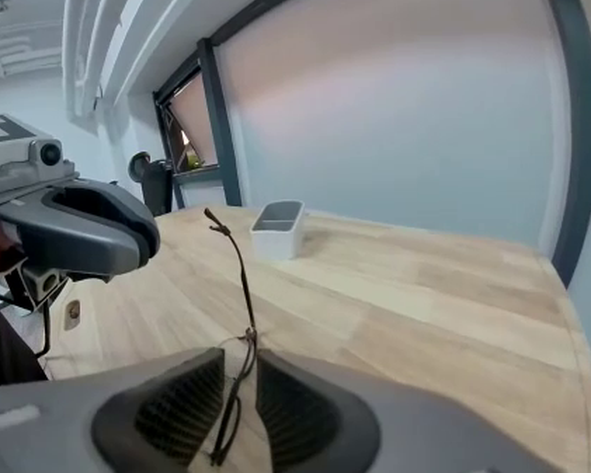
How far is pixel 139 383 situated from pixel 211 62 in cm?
162.6

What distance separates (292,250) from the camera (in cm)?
42.0

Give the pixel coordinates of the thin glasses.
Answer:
(246, 288)

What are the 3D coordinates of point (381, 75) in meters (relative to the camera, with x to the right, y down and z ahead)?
(0.371, -0.629, 0.737)

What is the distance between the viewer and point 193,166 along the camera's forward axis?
1.796 meters

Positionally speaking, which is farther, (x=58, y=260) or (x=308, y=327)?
(x=308, y=327)

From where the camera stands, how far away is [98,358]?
0.172 meters

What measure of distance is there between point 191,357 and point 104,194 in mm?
129

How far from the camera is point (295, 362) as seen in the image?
9.1 centimetres

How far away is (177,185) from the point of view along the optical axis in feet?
6.268

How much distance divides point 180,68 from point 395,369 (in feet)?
6.575

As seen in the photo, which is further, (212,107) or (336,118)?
(212,107)

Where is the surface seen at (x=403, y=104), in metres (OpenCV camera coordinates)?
(0.440, -0.500, 0.746)

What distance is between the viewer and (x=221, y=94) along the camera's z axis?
3.844 feet

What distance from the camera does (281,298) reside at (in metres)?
0.309

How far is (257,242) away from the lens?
0.420 m

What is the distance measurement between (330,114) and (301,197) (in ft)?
1.485

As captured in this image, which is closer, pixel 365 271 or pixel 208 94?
pixel 365 271
